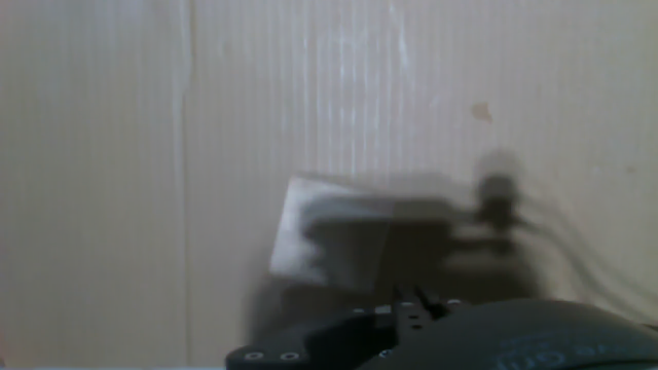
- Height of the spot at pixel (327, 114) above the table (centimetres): 0.0
